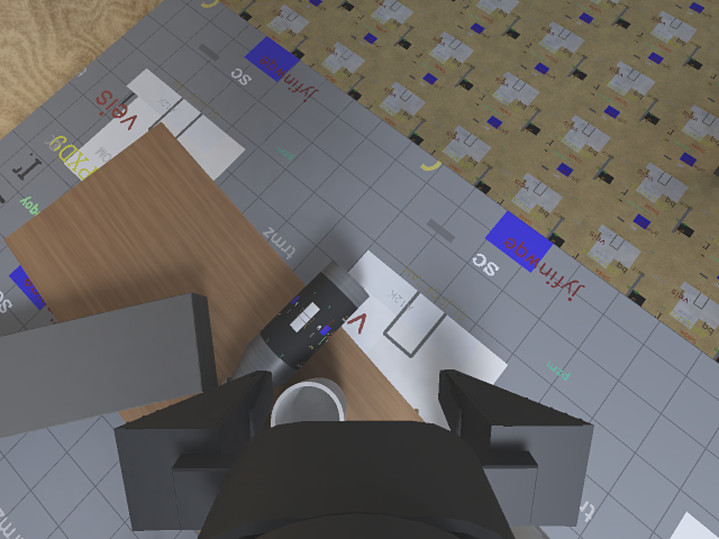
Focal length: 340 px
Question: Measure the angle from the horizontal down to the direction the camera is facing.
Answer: 77 deg.

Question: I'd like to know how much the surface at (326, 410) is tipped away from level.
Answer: 0 deg.

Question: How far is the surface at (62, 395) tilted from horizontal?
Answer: 0 deg.

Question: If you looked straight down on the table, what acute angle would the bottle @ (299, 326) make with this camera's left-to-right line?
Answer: 46 deg.

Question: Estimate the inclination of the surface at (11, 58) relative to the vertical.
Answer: 0 deg.

